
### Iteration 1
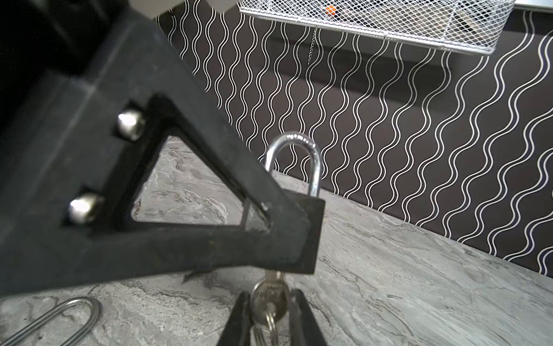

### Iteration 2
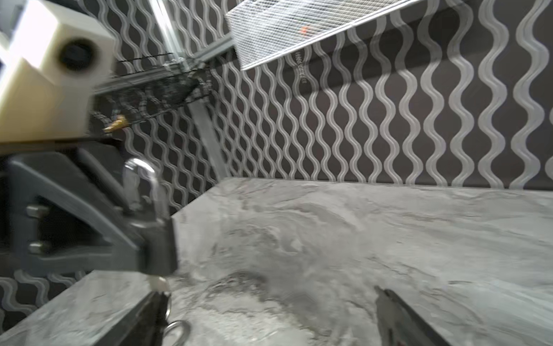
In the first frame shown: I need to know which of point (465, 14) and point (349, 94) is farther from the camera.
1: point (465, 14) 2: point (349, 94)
2
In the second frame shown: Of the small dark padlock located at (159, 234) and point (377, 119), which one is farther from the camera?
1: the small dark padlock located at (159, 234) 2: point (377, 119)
2
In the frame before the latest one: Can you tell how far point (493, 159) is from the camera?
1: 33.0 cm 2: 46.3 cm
2
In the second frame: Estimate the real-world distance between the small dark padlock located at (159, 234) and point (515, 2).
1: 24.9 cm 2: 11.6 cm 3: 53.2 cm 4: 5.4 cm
3
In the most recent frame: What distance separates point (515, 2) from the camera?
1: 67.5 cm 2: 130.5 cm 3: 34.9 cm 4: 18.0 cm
3
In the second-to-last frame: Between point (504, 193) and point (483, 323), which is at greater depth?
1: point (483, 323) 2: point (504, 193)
2
